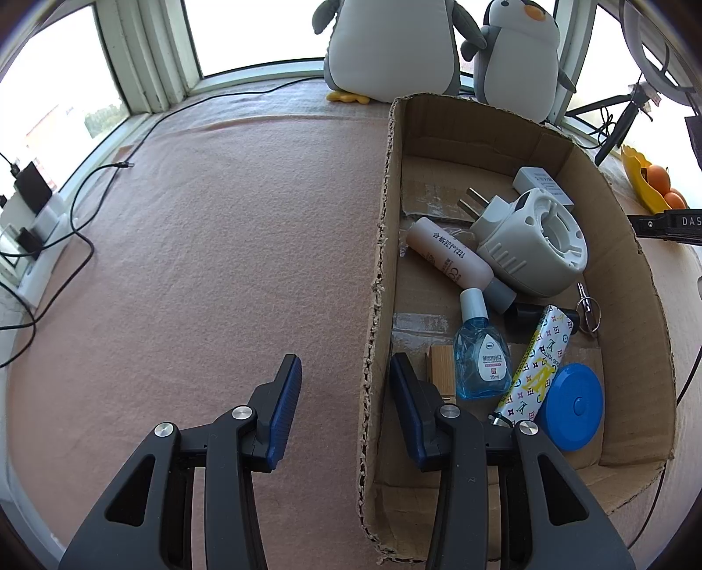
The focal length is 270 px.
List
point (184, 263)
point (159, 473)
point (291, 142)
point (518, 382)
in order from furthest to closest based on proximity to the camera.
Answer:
1. point (291, 142)
2. point (184, 263)
3. point (518, 382)
4. point (159, 473)

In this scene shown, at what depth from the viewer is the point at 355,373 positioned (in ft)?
0.431

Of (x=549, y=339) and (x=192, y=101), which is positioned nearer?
(x=549, y=339)

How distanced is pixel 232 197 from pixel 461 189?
18.1cm

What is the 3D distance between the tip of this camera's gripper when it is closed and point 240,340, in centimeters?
6.0

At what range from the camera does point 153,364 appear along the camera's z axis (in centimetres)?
13.2

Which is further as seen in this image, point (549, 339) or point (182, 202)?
point (182, 202)

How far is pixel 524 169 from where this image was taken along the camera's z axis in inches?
6.62

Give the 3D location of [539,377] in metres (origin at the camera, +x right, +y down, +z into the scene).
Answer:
(0.093, 0.041, 0.102)

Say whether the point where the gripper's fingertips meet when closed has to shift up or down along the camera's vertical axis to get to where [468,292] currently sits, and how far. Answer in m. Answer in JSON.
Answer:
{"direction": "up", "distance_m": 0.034}

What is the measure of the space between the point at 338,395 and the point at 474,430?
0.074 meters

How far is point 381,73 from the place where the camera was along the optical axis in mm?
241

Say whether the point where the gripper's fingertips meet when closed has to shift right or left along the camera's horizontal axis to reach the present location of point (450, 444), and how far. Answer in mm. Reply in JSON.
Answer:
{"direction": "right", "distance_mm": 30}

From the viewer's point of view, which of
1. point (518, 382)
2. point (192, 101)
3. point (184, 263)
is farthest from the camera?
point (192, 101)

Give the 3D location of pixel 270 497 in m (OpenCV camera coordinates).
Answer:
(-0.037, 0.101, 0.101)

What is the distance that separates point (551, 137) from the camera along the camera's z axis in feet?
0.502

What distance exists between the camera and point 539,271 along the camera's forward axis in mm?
113

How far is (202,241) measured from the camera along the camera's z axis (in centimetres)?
17.5

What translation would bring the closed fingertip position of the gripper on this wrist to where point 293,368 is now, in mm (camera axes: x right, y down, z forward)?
(-22, -3, -23)

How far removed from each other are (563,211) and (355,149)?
0.179 metres

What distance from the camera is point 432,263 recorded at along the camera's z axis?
0.484 ft

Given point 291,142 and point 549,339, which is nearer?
point 549,339

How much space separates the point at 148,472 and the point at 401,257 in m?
0.160

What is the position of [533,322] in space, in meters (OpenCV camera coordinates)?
(0.102, 0.016, 0.123)

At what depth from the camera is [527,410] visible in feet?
0.321

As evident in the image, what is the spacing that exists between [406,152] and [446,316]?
15.0 cm

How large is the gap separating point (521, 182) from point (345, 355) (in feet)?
0.630
